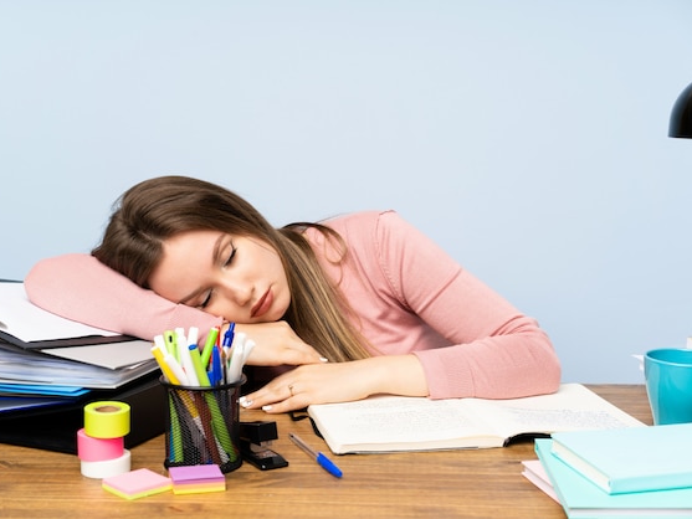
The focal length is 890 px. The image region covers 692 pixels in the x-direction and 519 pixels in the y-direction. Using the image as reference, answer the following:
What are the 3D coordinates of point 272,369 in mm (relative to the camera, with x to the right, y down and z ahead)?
(-111, 166, 1335)

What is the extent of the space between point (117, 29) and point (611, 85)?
135 centimetres

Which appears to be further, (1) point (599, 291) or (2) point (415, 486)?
(1) point (599, 291)

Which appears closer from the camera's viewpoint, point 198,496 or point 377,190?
point 198,496

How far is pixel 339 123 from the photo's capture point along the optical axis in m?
2.42

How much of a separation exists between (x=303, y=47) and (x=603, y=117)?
0.84 m

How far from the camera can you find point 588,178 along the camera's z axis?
2.45 meters

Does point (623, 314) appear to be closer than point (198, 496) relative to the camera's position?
No

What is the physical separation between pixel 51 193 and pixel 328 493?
1851 millimetres

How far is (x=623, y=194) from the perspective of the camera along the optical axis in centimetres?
246

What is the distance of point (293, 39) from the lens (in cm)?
239

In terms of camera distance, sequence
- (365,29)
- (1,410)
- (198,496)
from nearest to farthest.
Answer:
(198,496) → (1,410) → (365,29)

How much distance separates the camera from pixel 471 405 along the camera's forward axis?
1139mm

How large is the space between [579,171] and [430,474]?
1697 mm

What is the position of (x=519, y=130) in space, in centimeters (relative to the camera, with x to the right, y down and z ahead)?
(47, -35, 243)

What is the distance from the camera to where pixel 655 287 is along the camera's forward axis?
249 cm

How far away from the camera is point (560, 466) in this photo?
86cm

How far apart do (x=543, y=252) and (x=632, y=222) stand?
10.2 inches

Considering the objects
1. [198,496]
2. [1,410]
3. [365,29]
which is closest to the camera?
[198,496]

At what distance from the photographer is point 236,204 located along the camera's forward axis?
1.43m

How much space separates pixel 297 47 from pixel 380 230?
1.03 meters

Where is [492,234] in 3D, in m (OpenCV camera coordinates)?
(0.41, -0.07, 2.46)

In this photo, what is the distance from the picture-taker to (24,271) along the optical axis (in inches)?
98.9
